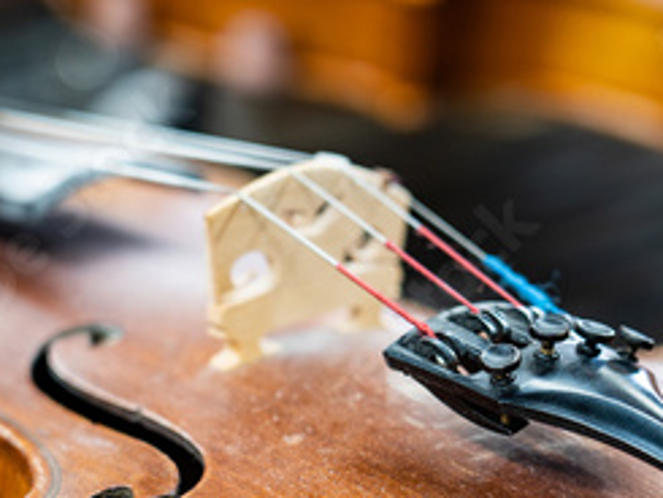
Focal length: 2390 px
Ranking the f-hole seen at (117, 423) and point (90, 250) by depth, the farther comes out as point (90, 250).
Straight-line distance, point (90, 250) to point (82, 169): 16mm.
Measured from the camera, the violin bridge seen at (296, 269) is 408mm away.
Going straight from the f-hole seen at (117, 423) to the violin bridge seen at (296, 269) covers 41mm.
